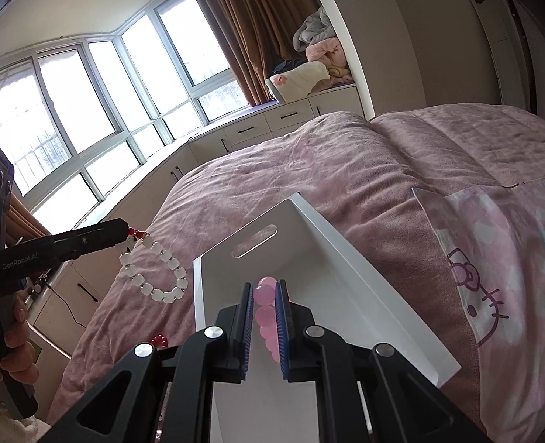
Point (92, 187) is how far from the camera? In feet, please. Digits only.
4.6
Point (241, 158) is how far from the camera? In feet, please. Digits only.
2.7
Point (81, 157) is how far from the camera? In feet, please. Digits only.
4.3
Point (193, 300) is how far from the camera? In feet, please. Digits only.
1.2
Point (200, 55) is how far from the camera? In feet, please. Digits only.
5.9
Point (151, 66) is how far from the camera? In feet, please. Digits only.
6.1
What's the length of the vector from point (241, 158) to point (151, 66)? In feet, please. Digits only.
7.5
